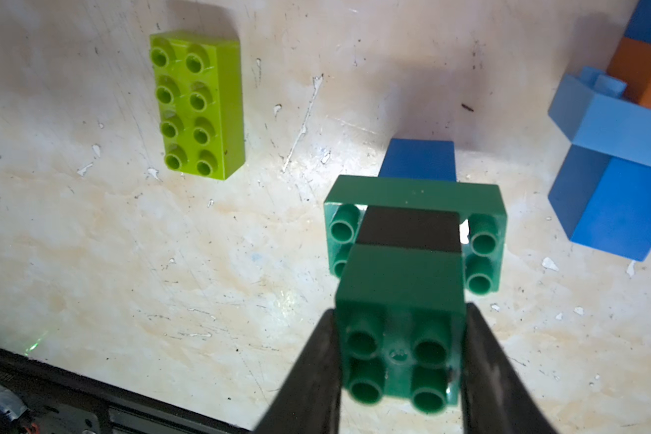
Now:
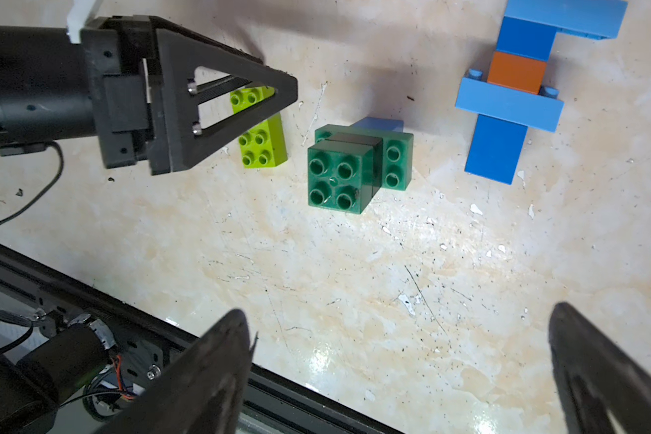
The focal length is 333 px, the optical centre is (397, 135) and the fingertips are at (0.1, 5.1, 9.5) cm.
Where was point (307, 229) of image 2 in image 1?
[293, 280]
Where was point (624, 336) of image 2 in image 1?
out of view
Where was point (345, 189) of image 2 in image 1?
[430, 377]
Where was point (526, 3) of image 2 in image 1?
out of view
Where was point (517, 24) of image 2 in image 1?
out of view
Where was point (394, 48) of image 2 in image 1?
[446, 22]
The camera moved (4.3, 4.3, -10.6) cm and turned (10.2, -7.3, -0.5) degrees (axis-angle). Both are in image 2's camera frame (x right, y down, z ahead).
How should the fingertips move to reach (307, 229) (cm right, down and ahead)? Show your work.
In image 1: (293, 280)
Lens distortion: small
Corrected for the turn = (293, 280) rotated by (-10.2, 7.3, 0.5) degrees = (329, 350)
Disparity in y = 350 - 229 = 121 px
Pixels from centre = 350 - 135 = 215 px
Depth = (focal length × move down - pixels from centre × move ahead) / disparity = (333 × 4.3 - 215 × (-10.6)) / 121 = (1431.9 - (-2279)) / 121 = 3710.9 / 121 = 30.7 cm
Right of the camera ≈ -8.3 cm
Down from the camera ≈ 8.1 cm
Offset = (right, down, depth) - fingertips = (-8.3, 8.1, 30.7) - (0.1, 5.1, 9.5) = (-8.4, 3.0, 21.2) cm
Between the fingers? no
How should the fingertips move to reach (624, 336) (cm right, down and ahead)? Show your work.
In image 1: out of view, so can't triangulate
Estimated depth ≈ 25.2 cm
Right of the camera ≈ 17.2 cm
Down from the camera ≈ 14.3 cm
Offset = (right, down, depth) - fingertips = (17.2, 14.3, 25.2) - (0.1, 5.1, 9.5) = (17.1, 9.2, 15.7) cm
Between the fingers? no
